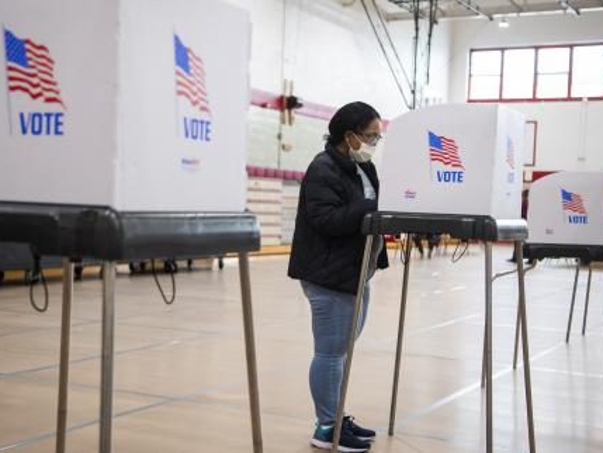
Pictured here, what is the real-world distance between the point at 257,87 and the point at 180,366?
523 inches

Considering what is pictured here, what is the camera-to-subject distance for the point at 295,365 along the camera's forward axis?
19.3 feet

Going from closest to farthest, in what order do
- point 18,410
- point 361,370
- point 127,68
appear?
1. point 127,68
2. point 18,410
3. point 361,370

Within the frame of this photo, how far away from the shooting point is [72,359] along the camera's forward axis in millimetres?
5733

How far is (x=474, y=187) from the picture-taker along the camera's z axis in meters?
3.44

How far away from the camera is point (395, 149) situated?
367 cm

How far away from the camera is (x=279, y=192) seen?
1886cm

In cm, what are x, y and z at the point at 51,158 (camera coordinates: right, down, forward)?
(-59, -16, 206)

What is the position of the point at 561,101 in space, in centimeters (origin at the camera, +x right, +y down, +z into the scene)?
(777, -372, 2686)

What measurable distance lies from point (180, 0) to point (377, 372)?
3940 mm

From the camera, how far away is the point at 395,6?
2498cm

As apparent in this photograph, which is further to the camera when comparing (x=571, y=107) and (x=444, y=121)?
(x=571, y=107)

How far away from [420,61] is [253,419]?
24.8 metres

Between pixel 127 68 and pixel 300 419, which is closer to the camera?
pixel 127 68

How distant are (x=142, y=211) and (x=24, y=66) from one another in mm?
468

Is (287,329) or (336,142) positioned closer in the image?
(336,142)

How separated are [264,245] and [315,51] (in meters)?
5.24

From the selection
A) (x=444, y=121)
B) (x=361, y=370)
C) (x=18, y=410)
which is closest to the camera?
(x=444, y=121)

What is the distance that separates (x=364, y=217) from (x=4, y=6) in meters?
1.76

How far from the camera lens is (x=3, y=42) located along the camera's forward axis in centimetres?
214

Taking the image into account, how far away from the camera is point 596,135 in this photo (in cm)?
2652

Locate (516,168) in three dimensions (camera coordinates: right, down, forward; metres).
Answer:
(0.89, -0.24, 3.71)

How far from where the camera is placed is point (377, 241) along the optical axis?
12.0ft
